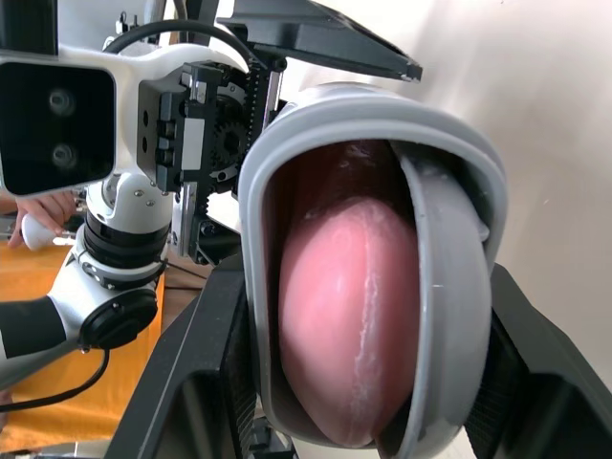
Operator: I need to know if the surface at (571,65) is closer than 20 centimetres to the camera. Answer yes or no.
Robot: yes
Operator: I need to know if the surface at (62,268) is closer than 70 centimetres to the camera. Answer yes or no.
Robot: yes
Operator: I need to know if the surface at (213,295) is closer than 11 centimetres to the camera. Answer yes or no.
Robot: yes
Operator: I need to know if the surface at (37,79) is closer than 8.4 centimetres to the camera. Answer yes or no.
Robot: no
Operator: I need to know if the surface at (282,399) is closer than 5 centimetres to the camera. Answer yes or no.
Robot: no
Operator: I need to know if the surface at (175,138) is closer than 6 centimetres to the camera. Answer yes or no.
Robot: no
